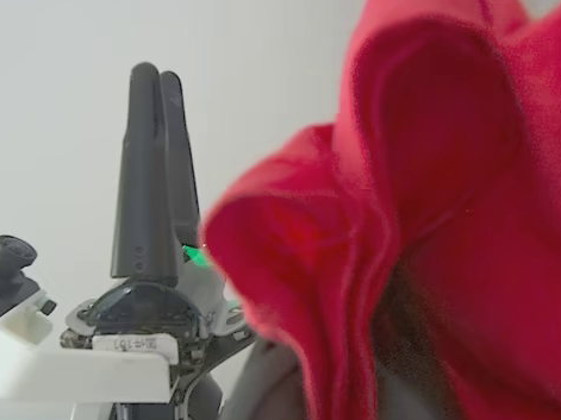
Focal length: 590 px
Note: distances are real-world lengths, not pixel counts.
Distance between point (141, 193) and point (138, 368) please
That's roughly 67mm.

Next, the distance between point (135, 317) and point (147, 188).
Just about 50mm.

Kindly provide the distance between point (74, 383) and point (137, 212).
68mm or so.

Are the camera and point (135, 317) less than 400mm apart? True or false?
True

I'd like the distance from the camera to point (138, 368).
Depth: 219mm.

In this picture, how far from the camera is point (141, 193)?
Its depth is about 235mm.

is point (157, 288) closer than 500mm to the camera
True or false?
True

